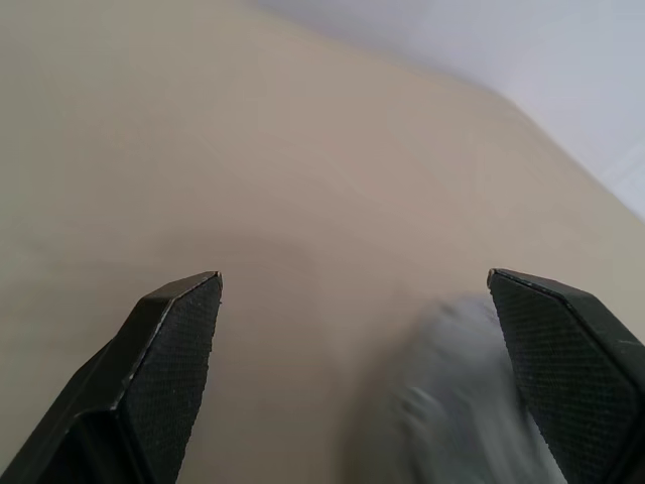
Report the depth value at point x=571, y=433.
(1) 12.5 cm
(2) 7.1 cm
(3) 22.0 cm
2

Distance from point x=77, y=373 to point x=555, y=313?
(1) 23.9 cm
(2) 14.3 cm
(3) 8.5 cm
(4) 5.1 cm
3

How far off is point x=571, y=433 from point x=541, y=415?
1.0 cm.

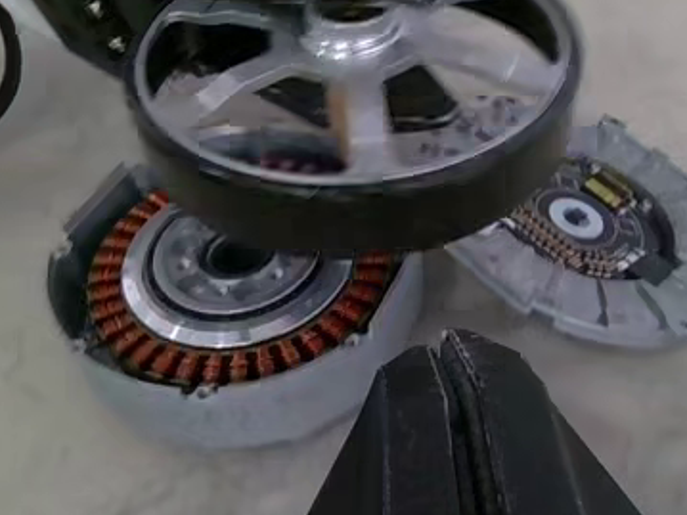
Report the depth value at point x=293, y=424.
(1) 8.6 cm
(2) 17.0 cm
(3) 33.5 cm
2

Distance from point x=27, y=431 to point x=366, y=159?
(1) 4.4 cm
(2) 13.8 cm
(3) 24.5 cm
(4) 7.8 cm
2

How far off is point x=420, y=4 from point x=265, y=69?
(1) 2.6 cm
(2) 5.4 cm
1

